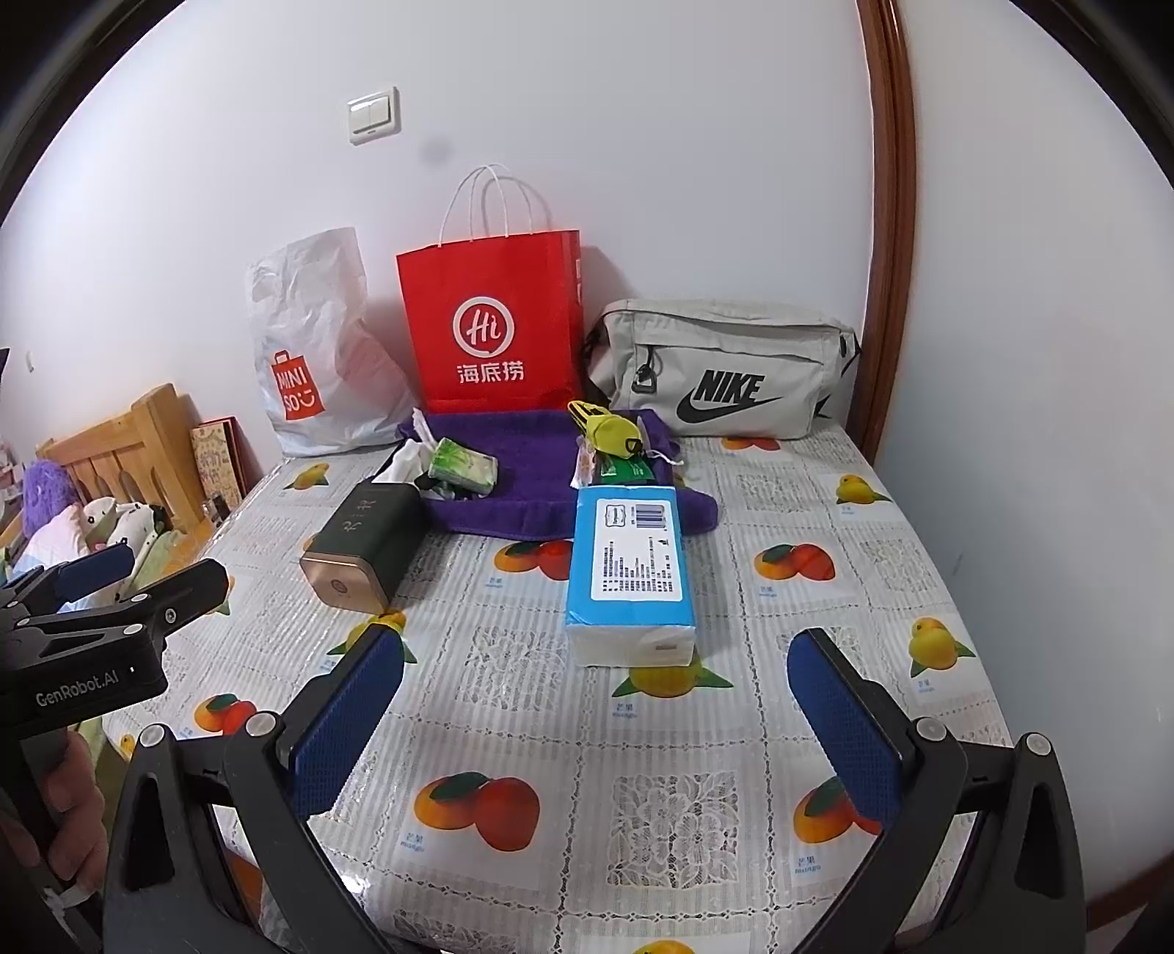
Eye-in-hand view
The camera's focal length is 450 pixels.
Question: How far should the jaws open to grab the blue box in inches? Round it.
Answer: ~3 in

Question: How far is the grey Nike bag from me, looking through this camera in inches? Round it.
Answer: ~22 in

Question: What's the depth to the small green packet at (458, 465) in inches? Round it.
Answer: ~19 in

